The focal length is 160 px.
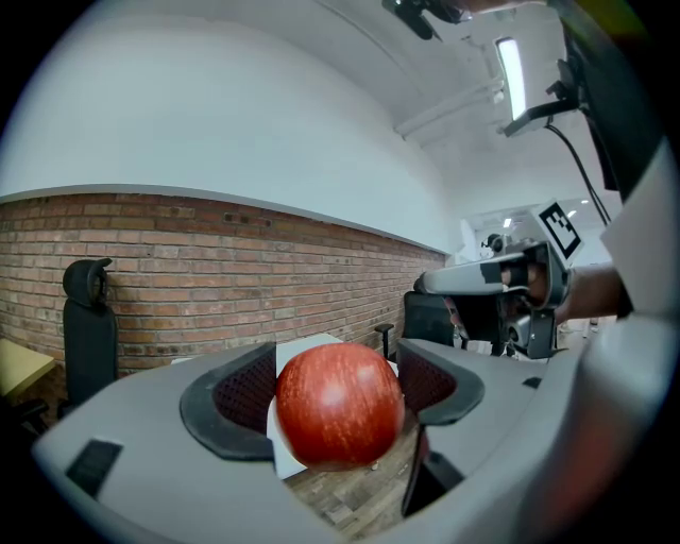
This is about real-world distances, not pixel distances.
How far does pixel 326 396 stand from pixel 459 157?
3408 millimetres

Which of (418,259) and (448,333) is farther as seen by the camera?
(418,259)

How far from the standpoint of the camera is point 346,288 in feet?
3.531

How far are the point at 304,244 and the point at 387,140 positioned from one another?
137.2 centimetres

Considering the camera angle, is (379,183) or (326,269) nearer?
(326,269)

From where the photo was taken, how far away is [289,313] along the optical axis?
80.7 centimetres

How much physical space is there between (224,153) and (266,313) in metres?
0.741

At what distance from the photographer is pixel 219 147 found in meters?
0.464

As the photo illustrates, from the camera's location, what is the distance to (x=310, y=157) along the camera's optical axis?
29.58 inches

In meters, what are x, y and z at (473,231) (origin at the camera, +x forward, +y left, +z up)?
(3.270, -3.351, 0.969)

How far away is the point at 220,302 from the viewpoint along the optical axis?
23.62 inches

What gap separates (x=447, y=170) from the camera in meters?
2.363

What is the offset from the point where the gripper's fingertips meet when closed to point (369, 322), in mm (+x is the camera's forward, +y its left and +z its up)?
(1102, -227, -361)

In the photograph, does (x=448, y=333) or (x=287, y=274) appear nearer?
(x=287, y=274)

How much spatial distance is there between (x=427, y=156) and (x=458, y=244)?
1728 millimetres

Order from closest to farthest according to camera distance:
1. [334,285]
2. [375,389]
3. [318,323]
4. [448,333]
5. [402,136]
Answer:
[375,389] → [318,323] → [334,285] → [448,333] → [402,136]

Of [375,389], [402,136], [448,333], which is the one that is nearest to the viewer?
[375,389]

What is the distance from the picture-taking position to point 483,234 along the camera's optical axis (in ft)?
10.184

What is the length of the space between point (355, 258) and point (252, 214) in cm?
71.9

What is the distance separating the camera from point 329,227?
1003mm

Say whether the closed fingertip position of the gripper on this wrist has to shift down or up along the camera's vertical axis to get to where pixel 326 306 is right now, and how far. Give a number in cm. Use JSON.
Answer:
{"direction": "down", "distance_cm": 17.2}

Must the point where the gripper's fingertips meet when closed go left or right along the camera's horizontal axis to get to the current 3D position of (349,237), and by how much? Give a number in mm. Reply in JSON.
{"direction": "right", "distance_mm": 61}

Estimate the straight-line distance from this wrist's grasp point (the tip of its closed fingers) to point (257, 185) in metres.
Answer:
0.716

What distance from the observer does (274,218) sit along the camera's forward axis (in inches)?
30.52

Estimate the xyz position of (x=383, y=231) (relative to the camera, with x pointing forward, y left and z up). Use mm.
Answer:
(1153, -326, 289)

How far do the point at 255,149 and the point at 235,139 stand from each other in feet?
0.328

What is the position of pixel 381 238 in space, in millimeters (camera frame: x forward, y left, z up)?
(1366, -375, 275)
